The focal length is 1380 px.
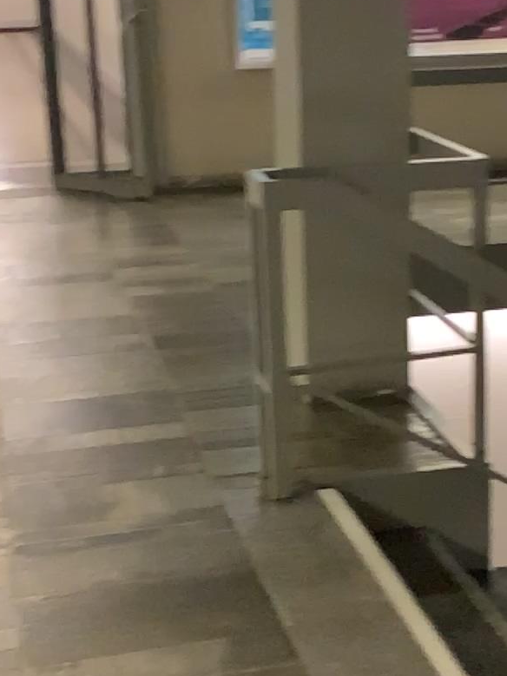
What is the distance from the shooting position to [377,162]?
4438 millimetres

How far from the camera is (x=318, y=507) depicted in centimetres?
377

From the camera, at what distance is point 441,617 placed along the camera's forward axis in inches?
133

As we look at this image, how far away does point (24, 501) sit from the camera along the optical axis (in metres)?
3.89

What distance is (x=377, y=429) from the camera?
14.2 feet

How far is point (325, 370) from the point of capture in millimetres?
4397

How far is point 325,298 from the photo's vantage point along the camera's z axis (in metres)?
4.42
